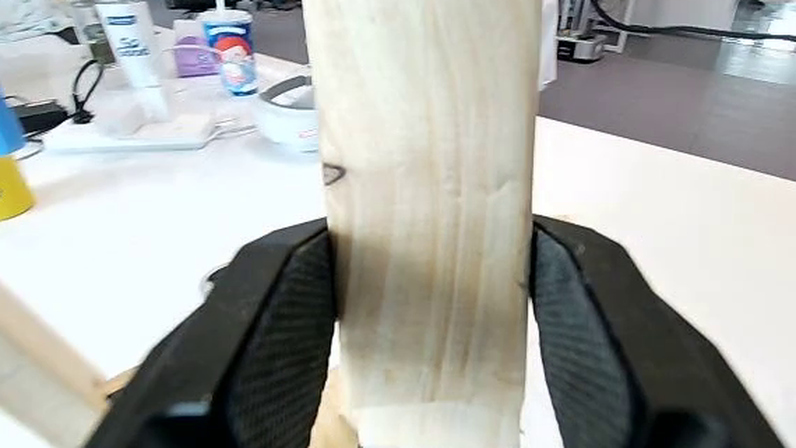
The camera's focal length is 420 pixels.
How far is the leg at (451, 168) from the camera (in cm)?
8.2
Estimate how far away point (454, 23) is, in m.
0.08
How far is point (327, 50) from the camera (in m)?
0.08
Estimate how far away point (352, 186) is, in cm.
8.2
